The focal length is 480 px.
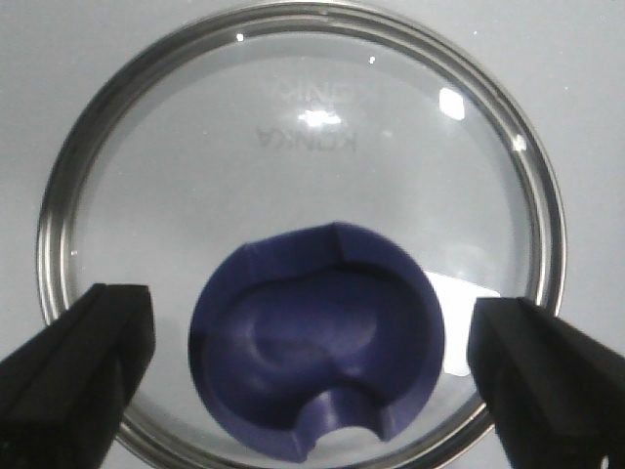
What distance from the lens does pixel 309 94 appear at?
160mm

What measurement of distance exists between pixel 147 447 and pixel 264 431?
8.1 centimetres

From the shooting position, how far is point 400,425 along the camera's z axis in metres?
0.119

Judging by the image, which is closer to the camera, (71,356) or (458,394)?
(71,356)

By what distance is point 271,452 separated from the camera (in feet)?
0.383

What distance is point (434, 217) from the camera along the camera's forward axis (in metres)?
0.170

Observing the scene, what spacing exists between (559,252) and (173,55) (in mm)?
148

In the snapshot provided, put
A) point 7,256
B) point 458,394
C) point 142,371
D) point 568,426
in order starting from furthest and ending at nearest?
point 458,394 > point 7,256 > point 142,371 > point 568,426

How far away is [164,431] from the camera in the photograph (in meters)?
0.178

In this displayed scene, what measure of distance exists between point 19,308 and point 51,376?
109 mm

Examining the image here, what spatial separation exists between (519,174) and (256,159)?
0.301 feet

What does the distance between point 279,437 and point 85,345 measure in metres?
0.055

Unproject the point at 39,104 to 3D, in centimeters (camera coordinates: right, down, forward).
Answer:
(-8.7, -3.5, 15.3)

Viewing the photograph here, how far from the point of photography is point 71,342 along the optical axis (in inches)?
3.29

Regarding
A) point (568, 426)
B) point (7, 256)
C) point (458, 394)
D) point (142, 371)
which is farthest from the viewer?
point (458, 394)

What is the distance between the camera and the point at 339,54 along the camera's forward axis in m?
0.158

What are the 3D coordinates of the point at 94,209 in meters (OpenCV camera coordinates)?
(-0.075, -0.001, 0.164)

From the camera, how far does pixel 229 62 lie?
15.7cm

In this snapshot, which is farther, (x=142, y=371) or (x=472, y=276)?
(x=472, y=276)

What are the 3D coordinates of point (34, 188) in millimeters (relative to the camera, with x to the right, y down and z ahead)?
(-92, -8, 159)

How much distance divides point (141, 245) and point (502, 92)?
0.437 feet

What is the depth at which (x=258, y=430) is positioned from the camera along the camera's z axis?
4.54 inches
